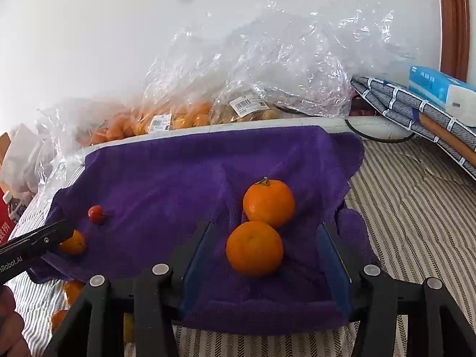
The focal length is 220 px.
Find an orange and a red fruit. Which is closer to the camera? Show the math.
Orange: at (253, 249), depth ≈ 14.2 cm
Red fruit: at (96, 213), depth ≈ 20.1 cm
Depths: 14.2 < 20.1
Closer to the camera: orange
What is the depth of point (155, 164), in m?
0.280
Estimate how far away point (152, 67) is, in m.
0.368
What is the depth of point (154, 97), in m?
0.384
